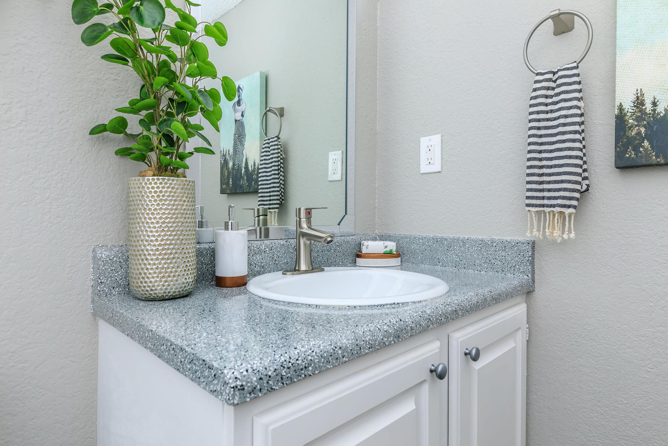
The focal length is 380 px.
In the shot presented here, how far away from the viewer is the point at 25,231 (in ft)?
2.31

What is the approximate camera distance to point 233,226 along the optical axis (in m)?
0.89

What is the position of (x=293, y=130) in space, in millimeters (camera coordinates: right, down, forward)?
(-132, -301, 1221)

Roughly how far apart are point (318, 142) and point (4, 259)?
898 mm

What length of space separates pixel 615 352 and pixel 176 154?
1.14 m

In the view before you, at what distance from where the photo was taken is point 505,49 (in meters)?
1.12

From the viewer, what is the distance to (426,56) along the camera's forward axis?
131 centimetres

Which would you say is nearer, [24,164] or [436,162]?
[24,164]

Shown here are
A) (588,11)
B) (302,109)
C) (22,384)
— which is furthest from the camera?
(302,109)

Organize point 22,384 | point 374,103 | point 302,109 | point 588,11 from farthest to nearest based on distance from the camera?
point 374,103, point 302,109, point 588,11, point 22,384

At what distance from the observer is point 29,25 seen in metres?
0.71

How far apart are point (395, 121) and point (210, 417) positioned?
1.20 m

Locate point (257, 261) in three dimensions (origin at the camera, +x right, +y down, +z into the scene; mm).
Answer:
(-211, 106, 1035)

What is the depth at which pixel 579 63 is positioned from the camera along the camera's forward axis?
0.97 metres

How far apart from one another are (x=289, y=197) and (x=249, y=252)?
269 millimetres

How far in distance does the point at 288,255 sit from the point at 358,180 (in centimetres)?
46

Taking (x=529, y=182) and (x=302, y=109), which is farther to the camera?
(x=302, y=109)

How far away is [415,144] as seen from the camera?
1.34 m

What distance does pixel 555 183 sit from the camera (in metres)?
0.94

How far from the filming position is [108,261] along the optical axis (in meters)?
0.79

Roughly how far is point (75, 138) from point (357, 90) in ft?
3.14

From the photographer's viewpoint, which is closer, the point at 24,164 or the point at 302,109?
the point at 24,164

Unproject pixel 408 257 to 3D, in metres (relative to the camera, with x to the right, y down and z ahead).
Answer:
(0.27, 0.12, 1.35)
